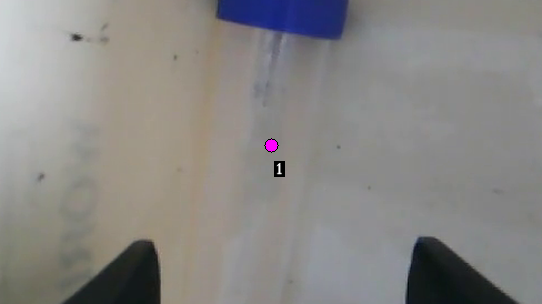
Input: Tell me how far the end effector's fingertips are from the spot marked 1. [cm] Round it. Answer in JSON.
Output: {"result_cm": 5}
